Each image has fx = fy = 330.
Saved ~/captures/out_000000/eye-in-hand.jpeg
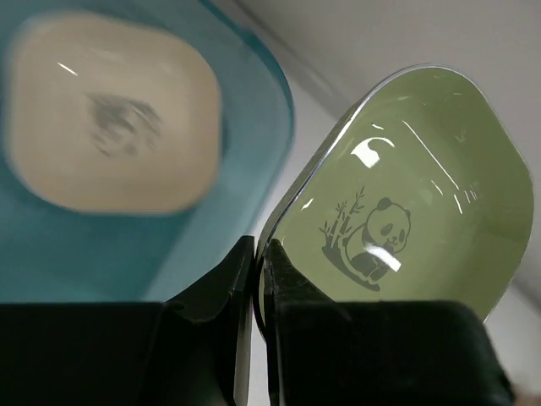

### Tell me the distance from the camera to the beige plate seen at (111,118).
10.2 inches

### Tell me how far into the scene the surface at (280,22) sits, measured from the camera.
14.8 inches

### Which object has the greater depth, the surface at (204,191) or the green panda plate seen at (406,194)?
the surface at (204,191)

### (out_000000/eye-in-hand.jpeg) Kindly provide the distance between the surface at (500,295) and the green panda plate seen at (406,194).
3.2 inches

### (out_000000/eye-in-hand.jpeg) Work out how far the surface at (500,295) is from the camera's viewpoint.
7.4 inches

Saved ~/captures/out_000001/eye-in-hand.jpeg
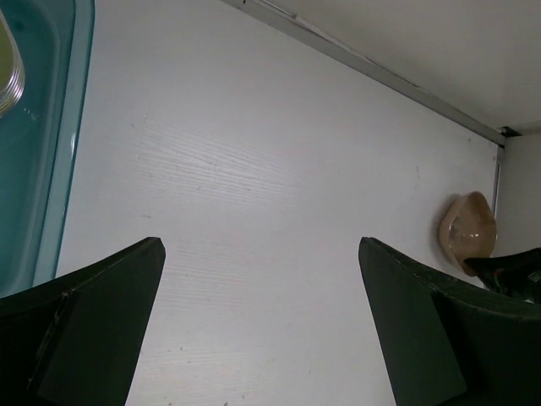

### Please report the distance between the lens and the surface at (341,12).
17.2 inches

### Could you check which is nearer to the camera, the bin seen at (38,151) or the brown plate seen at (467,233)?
the bin

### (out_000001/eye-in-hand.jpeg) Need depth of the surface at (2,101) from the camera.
10.0 inches

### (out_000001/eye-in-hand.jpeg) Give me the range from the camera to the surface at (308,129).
18.4 inches

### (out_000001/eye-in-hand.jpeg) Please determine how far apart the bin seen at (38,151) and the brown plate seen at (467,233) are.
28.3 inches

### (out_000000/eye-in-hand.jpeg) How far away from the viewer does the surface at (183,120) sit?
11.0 inches

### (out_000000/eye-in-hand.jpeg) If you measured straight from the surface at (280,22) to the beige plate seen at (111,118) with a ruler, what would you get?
9.0 inches

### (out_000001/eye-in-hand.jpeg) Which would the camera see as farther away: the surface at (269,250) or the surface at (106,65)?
the surface at (269,250)

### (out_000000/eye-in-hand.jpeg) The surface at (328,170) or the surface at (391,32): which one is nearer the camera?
the surface at (328,170)

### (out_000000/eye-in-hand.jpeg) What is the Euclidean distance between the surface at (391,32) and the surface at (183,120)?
8.5 inches

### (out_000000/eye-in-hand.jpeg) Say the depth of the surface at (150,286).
12.4 inches

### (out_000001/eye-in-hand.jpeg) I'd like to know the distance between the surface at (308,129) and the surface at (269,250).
7.0 inches

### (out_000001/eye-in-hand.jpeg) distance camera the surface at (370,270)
5.3 inches

